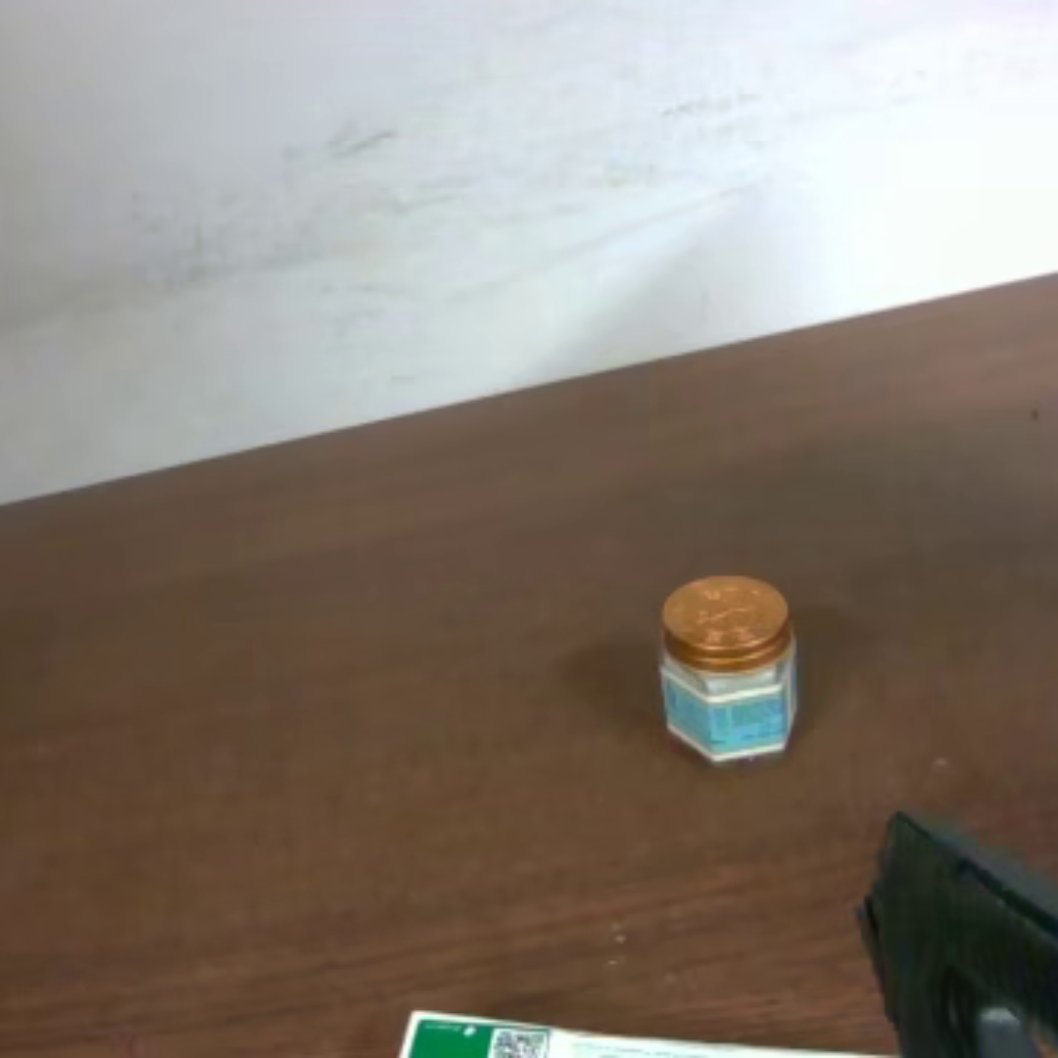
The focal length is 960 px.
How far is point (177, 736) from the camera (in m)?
0.40
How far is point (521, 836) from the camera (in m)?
0.31
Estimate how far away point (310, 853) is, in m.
0.33
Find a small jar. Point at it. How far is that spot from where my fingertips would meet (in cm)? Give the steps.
Where the fingertips would meet: pixel (408, 869), depth ≈ 9.5 cm
Small jar: pixel (730, 703), depth ≈ 30.3 cm
Forward = object depth − fingertip depth = 30.3 − 9.5 = 20.8 cm
Right of the fingertips ≈ 10.0 cm
Down from the fingertips ≈ 2.1 cm
Straight-line distance = √(forward² + right² + down²) = √(20.8² + 10.0² + 2.1²) = 23.2 cm
